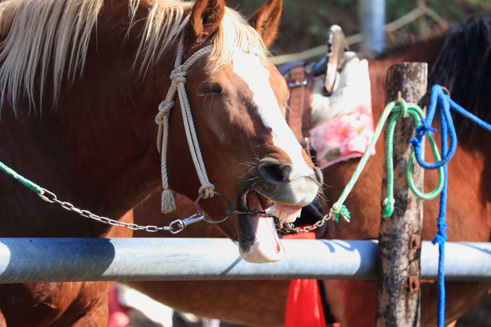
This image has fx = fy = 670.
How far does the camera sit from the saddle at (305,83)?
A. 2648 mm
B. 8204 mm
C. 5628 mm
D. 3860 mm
A
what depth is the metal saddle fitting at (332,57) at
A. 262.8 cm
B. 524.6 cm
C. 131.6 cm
A
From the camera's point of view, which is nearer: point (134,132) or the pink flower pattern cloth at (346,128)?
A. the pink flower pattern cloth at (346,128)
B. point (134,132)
B
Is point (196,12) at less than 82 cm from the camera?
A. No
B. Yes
A
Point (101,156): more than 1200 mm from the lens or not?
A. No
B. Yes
B
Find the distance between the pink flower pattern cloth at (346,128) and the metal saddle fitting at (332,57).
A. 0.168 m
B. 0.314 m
B
